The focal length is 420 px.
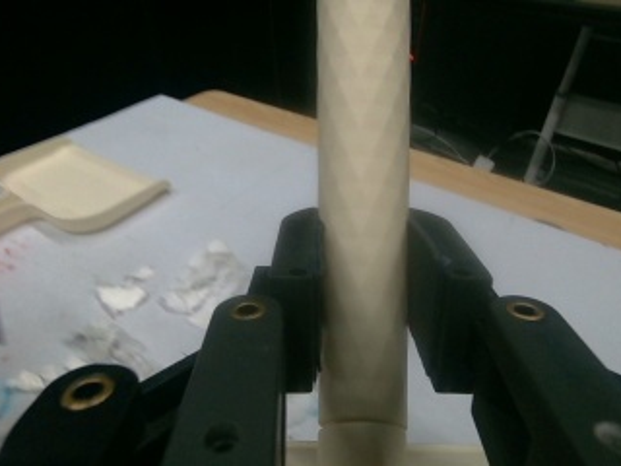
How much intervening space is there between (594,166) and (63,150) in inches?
66.19

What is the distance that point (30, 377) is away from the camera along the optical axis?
0.889 ft

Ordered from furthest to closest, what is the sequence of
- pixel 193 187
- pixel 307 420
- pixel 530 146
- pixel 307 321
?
pixel 530 146, pixel 193 187, pixel 307 420, pixel 307 321

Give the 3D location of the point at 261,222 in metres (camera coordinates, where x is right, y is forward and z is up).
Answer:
(-0.045, 0.394, 0.010)

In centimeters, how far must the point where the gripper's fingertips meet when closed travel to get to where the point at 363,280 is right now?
2.1

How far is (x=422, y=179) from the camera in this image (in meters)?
0.467

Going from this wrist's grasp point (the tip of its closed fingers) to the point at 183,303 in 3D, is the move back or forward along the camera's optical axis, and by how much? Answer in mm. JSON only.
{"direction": "forward", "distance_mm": 206}

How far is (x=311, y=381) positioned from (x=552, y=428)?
4.2 centimetres

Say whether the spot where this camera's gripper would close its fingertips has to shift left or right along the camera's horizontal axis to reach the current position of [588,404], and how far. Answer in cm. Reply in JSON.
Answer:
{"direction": "right", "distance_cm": 2.1}

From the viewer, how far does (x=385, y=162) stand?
0.093 metres

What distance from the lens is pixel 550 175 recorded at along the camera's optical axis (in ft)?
5.241

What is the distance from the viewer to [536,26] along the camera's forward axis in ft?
4.697

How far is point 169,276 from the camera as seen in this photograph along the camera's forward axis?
341 millimetres

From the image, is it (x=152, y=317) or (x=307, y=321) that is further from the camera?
(x=152, y=317)

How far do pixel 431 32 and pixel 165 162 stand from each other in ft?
5.301

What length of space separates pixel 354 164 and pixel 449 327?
4.0 centimetres

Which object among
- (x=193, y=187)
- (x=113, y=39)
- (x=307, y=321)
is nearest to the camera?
(x=307, y=321)

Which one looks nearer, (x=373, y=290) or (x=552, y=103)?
(x=373, y=290)

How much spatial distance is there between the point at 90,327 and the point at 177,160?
23.7 centimetres

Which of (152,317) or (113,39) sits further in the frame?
(113,39)

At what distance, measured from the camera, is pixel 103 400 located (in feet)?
0.191

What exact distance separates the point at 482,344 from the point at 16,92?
1.156 metres

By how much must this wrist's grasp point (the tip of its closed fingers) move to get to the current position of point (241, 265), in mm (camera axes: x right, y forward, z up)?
(-70, 239, -20)

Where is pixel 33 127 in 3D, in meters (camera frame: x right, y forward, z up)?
(-0.644, 1.003, 0.247)

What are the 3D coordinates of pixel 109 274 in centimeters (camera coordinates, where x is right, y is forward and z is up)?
(-16.0, 34.3, -3.3)

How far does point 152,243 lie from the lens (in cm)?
37.2

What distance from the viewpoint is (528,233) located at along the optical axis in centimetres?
37.8
